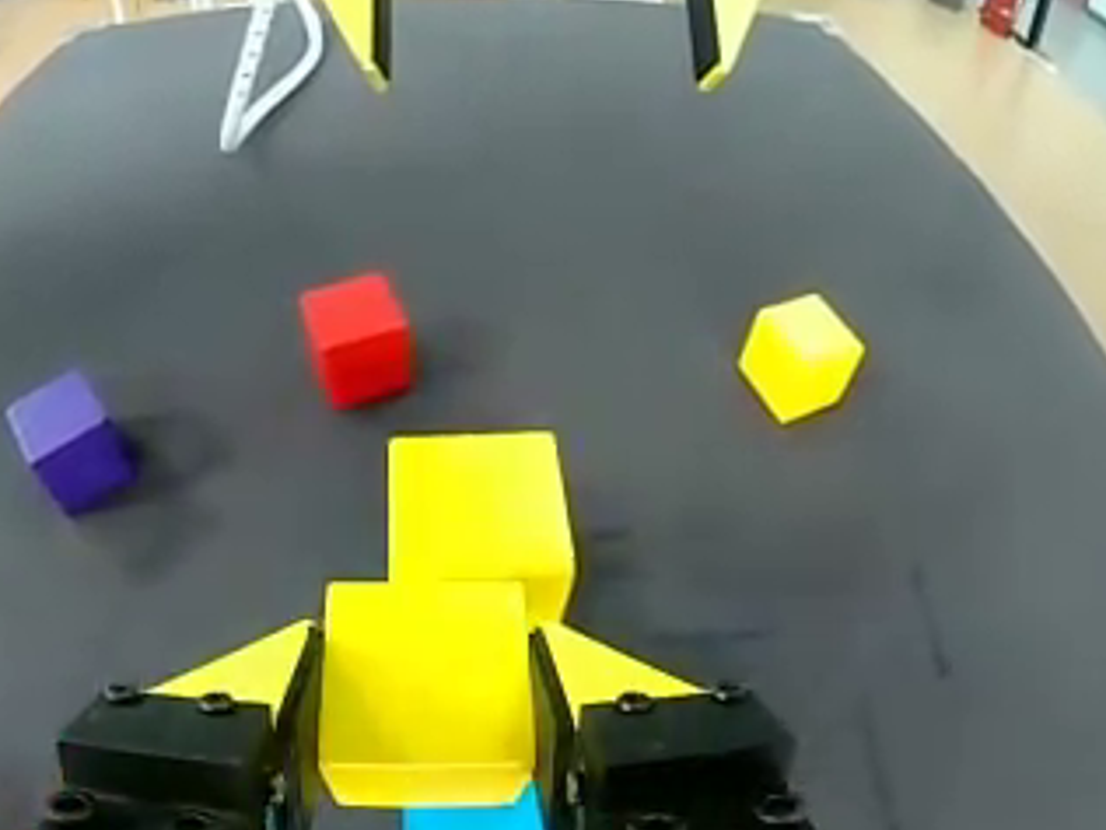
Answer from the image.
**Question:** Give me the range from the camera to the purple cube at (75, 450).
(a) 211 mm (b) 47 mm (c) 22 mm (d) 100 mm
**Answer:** a

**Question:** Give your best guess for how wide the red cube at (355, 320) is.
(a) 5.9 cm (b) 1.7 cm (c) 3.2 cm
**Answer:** c

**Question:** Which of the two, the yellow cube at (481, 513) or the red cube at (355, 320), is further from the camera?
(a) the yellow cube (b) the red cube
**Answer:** b

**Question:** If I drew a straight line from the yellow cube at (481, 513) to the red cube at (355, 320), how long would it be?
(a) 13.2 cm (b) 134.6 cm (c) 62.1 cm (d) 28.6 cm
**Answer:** a

